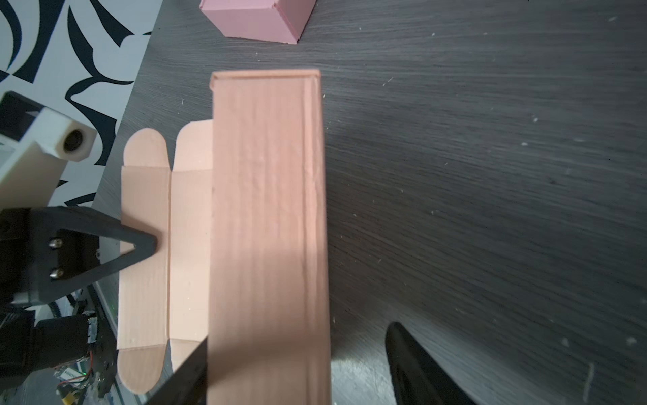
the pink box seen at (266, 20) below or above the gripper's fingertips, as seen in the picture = above
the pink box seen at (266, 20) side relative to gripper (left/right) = left
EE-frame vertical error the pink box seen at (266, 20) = up 14.2 centimeters
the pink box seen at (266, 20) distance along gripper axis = 23.2 centimeters
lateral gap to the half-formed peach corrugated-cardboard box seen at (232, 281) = left 2.2 centimeters
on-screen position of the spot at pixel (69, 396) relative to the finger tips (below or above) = below
